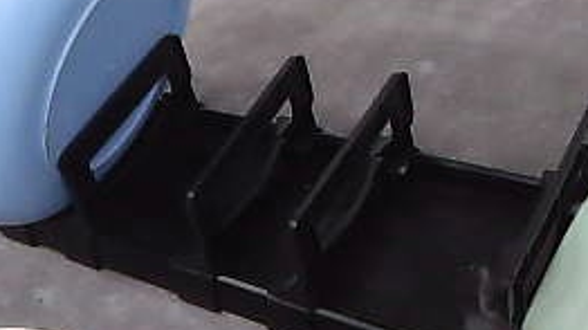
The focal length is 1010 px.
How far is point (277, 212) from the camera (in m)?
0.519
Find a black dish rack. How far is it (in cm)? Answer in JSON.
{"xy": [360, 243], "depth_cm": 48.9}
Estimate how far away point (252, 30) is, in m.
0.661
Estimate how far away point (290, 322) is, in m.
0.462
